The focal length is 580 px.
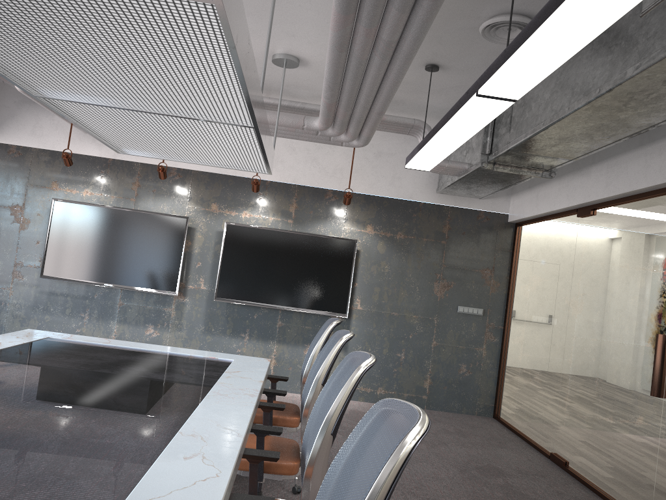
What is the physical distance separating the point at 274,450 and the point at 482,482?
7.09 ft

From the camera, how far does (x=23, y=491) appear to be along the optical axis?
1.62 meters

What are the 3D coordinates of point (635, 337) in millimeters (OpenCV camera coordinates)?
(2333, 676, 4455)

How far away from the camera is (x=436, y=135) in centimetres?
376

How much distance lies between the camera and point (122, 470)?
1865 mm

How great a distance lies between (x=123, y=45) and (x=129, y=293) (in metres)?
4.98

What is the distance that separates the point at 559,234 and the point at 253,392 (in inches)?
159

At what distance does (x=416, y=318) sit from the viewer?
7146mm

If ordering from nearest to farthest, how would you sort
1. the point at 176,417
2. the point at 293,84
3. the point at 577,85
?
the point at 176,417 < the point at 577,85 < the point at 293,84

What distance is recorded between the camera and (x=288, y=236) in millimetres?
6973

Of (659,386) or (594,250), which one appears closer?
(659,386)

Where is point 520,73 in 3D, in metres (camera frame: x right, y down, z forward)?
(0.83, -0.78, 2.54)

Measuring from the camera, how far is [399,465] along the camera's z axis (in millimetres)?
1186

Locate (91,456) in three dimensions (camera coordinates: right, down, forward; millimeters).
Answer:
(-817, 698, 1950)

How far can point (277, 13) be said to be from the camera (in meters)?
4.30

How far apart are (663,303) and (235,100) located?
3325 mm

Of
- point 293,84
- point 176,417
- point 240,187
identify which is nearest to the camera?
point 176,417

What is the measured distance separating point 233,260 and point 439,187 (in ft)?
8.74

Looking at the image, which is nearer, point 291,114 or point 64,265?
point 291,114

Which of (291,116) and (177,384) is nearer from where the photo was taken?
(177,384)

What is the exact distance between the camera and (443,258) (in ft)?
23.6

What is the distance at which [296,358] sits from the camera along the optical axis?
704 centimetres

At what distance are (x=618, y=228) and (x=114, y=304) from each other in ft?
18.1
